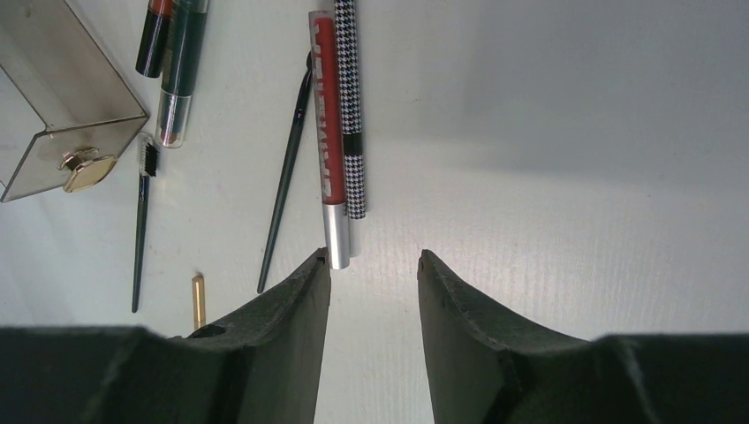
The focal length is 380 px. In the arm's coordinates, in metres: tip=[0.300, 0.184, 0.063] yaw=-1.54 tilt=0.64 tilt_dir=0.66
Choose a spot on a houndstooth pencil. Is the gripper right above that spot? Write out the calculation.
Houndstooth pencil: pixel (351, 106)
Going straight down, the gripper lands at: (417, 207)
Offset right in the image ≈ -0.033 m
Offset up in the image ≈ 0.050 m
Image right, in the arm's axes = (cos(yaw), sin(yaw)) = (cos(-1.54), sin(-1.54)) = (0.031, -1.000)
Image up, in the arm's axes = (-sin(yaw), cos(yaw)) = (1.000, 0.031)
Move = offset right * image right + offset up * image up = -0.033 * (0.031, -1.000) + 0.050 * (1.000, 0.031) = (0.049, 0.035) m
New position = tip + move = (0.300, 0.184) + (0.049, 0.035) = (0.349, 0.219) m
Length of the move = sqrt(0.049^2 + 0.035^2) = 0.060 m
Lined up (within 0.02 m)? 0.060 >= 0.02, so no
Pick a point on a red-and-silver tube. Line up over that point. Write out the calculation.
Red-and-silver tube: pixel (329, 150)
Going straight down, the gripper lands at: (417, 207)
Offset right in the image ≈ -0.044 m
Offset up in the image ≈ 0.028 m
Image right, in the arm's axes = (cos(yaw), sin(yaw)) = (cos(-1.54), sin(-1.54)) = (0.031, -1.000)
Image up, in the arm's axes = (-sin(yaw), cos(yaw)) = (1.000, 0.031)
Move = offset right * image right + offset up * image up = -0.044 * (0.031, -1.000) + 0.028 * (1.000, 0.031) = (0.027, 0.045) m
New position = tip + move = (0.300, 0.184) + (0.027, 0.045) = (0.327, 0.229) m
Length of the move = sqrt(0.027^2 + 0.045^2) = 0.052 m
Lined up to begin with (within 0.02 m)? 0.052 >= 0.02, so no
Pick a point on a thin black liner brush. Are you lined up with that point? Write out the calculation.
Thin black liner brush: pixel (285, 185)
Going straight down, the gripper lands at: (417, 207)
Offset right in the image ≈ -0.080 m
Offset up in the image ≈ 0.001 m
Image right, in the arm's axes = (cos(yaw), sin(yaw)) = (cos(-1.54), sin(-1.54)) = (0.031, -1.000)
Image up, in the arm's axes = (-sin(yaw), cos(yaw)) = (1.000, 0.031)
Move = offset right * image right + offset up * image up = -0.080 * (0.031, -1.000) + 0.001 * (1.000, 0.031) = (-0.001, 0.080) m
New position = tip + move = (0.300, 0.184) + (-0.001, 0.080) = (0.299, 0.264) m
Length of the move = sqrt((-0.001)^2 + 0.080^2) = 0.080 m
Lined up (within 0.02 m)? 0.080 >= 0.02, so no
